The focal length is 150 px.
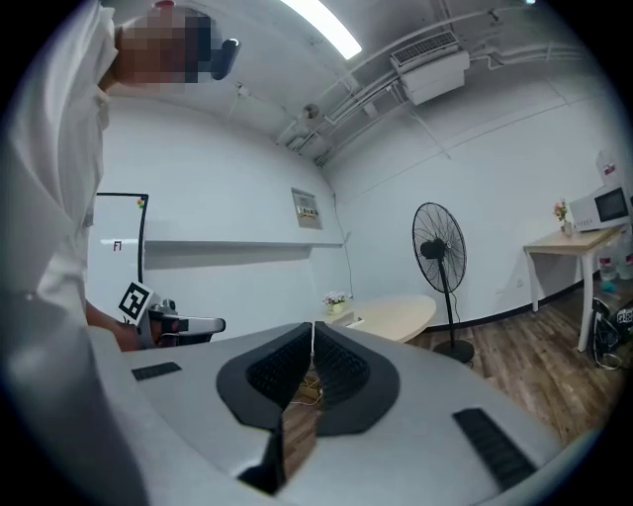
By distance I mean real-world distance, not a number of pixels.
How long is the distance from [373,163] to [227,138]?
6.564ft

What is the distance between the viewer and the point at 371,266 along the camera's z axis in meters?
2.118

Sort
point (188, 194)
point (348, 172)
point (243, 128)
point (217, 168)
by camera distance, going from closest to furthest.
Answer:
point (188, 194) < point (217, 168) < point (243, 128) < point (348, 172)

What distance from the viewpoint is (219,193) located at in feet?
3.708

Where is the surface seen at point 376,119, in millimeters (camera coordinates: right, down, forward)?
(936, -2043, 1793)

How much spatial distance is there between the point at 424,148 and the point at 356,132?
1.088 m

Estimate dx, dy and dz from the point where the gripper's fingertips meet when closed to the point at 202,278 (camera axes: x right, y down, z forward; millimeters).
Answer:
(-884, 167, 891)

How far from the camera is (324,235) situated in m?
2.023

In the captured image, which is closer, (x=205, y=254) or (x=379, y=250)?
(x=205, y=254)

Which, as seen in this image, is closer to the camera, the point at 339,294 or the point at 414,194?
the point at 339,294

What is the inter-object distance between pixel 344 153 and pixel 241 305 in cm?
270.1

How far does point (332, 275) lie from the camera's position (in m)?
1.996

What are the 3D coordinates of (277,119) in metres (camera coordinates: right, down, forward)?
(-0.518, -1.758, 1.592)

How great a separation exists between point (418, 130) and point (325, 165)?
1655 mm

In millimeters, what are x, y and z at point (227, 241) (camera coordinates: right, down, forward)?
(-707, -68, 1099)

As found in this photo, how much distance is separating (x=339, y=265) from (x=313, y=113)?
203.5cm

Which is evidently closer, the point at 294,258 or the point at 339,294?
the point at 339,294

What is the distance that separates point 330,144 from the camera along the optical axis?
2.200 m

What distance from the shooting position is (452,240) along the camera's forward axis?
3.340ft

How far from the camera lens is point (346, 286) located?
2.147 m

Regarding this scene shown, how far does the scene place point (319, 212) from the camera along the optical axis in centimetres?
211.9

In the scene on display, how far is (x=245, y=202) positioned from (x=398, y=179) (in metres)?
1.937

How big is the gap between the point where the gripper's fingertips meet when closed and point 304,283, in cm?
165.7

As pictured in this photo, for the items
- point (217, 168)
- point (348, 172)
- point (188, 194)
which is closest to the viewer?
point (188, 194)

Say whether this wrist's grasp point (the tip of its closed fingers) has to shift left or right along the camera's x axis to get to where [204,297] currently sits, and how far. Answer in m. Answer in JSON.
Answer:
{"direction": "left", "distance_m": 0.852}

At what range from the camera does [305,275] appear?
5.819 feet

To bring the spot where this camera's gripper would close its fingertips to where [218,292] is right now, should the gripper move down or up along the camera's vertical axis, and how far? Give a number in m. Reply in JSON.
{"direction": "down", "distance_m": 0.284}
